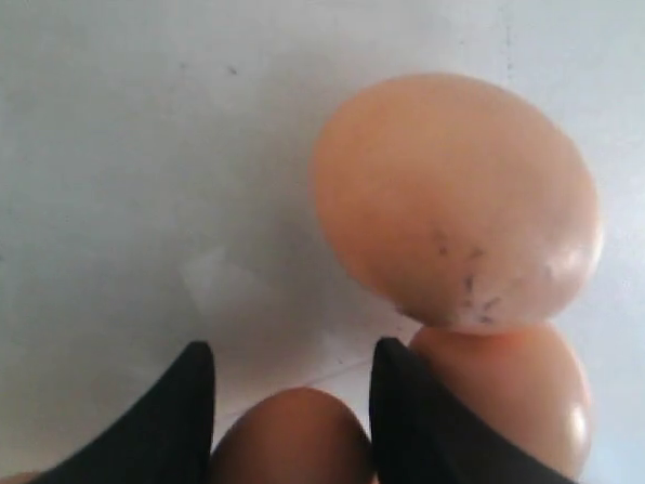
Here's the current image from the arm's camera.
[request] Align with the brown egg at x=456, y=200: left or right?
[reply] Right
